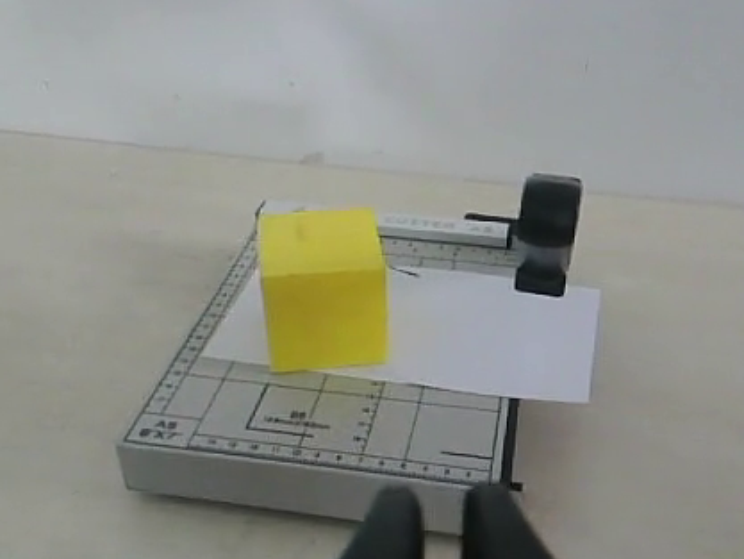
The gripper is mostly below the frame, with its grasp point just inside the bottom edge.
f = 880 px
> Is the arm lined up on the yellow cube, give or take 3.4cm?
A) No
B) Yes
A
> What's the camera's distance to the yellow cube?
A) 20cm
B) 43cm
B
> How far ahead of your fingertips is the white paper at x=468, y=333, counting only the way the gripper faces?
A) 73cm
B) 156cm
C) 34cm
C
> So is the white paper left of the fingers, or right of them?
A) left
B) right
B
